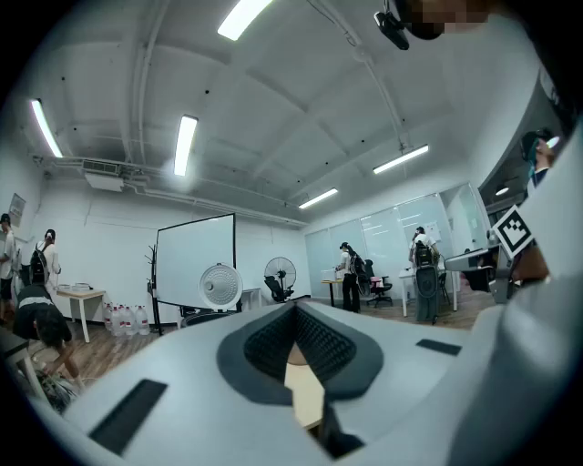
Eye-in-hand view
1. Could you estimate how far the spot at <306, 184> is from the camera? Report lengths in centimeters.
398.6 centimeters
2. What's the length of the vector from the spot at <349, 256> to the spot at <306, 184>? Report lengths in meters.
2.455 meters
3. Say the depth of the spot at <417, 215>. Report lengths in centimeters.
268.4 centimeters
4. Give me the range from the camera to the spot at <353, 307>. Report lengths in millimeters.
2595 millimeters
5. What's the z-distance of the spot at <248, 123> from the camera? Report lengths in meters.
2.102 meters
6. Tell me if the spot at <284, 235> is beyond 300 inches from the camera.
no
